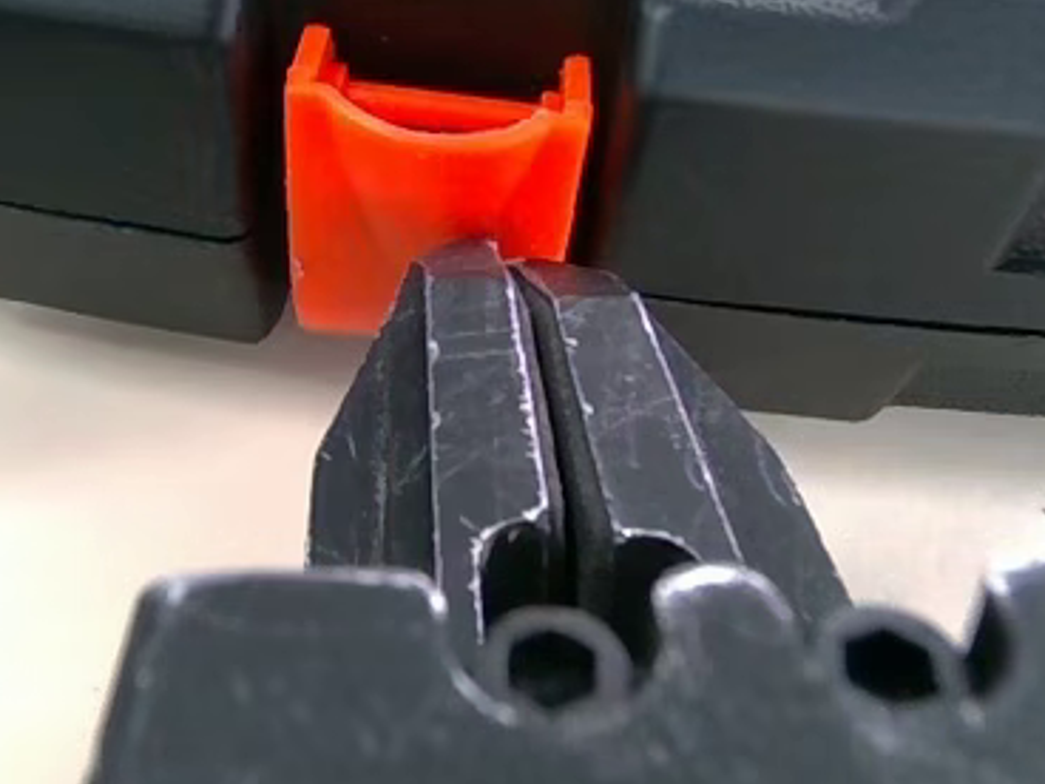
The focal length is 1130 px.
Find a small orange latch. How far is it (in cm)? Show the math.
Location: (435, 166)
Edge pixels: (284, 174), (575, 208)
Size in pixels = √((575 - 284)² + (208 - 174)²) = 293 px
True size ≈ 2.5 cm
Depth = focal length × true size / size in pixels = 1130 × 2.5 / 293 = 9.6 cm
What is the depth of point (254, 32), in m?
0.10
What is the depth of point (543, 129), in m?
0.09
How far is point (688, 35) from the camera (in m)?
0.10
